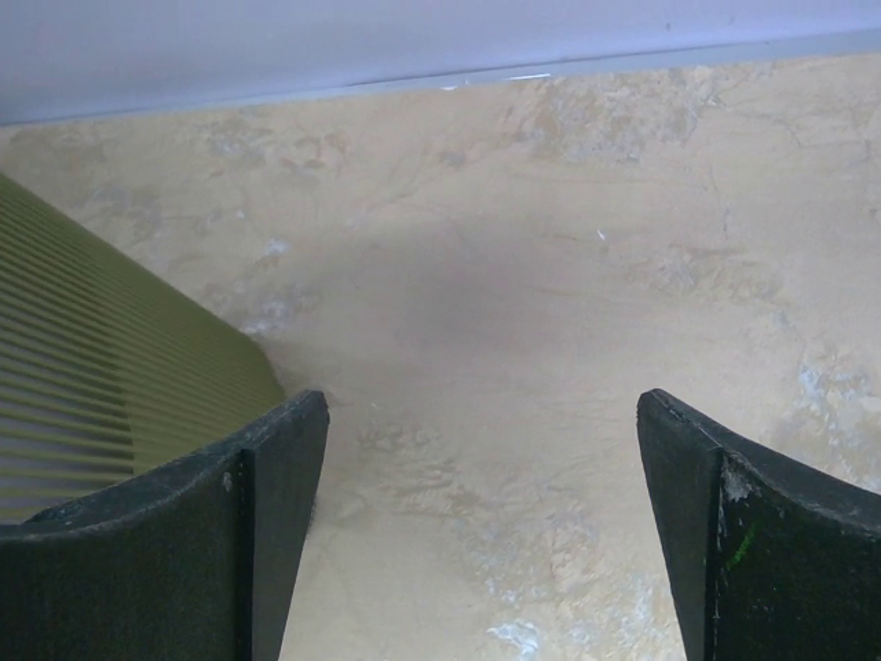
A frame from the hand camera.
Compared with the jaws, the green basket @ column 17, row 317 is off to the left.
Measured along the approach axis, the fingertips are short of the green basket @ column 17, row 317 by 6.0 centimeters.
